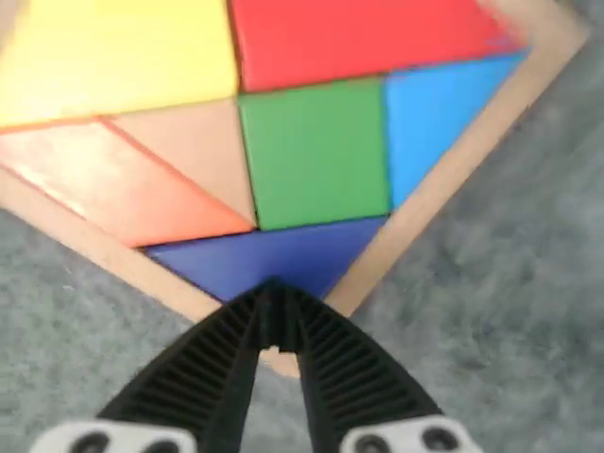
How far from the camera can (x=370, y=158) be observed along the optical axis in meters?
0.113

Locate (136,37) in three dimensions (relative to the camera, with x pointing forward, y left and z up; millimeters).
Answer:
(103, 38, 44)

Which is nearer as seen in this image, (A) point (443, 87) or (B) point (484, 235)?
(A) point (443, 87)

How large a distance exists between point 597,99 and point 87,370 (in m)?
0.174

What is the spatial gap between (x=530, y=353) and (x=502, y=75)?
3.57 inches

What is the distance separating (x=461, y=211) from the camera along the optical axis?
5.01 inches

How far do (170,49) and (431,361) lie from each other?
12.2 centimetres

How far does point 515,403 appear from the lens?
14.7 cm

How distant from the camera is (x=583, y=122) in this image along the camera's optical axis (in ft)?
0.393

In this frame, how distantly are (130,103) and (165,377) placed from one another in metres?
0.066

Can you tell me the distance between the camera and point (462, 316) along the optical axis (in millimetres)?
137

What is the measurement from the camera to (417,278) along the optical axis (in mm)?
133

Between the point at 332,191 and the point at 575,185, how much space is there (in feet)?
0.237

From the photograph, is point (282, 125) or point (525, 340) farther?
point (525, 340)

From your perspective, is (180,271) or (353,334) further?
(180,271)

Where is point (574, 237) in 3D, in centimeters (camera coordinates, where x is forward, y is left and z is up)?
(13.0, -8.4, -0.5)

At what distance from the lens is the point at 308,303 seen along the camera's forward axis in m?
0.116

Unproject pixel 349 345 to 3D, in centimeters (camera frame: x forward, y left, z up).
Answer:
(10.0, -1.2, -2.9)

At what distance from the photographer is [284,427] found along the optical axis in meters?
0.149

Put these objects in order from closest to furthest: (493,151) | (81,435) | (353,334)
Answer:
(81,435)
(353,334)
(493,151)

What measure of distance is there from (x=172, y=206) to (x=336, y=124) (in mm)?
49

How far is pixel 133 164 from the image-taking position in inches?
4.42

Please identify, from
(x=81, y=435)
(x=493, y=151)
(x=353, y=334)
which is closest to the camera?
(x=81, y=435)
